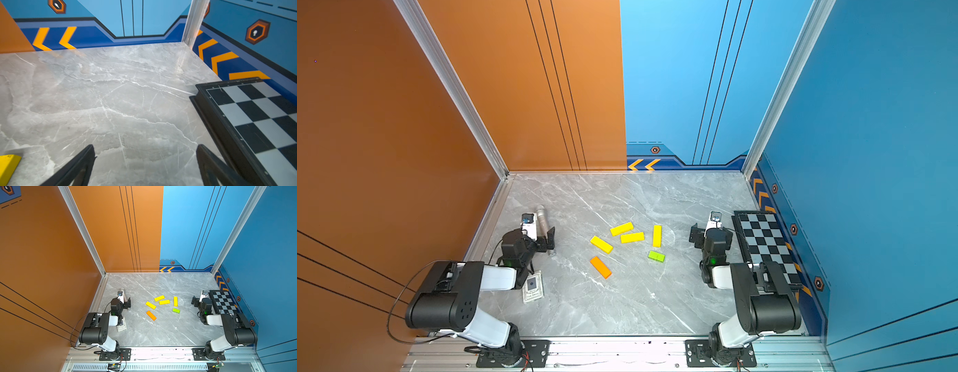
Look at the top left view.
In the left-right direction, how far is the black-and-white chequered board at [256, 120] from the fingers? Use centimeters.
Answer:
Just about 17.9 centimeters right.
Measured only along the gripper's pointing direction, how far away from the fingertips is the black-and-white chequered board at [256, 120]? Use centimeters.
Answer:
Something like 6.9 centimeters.
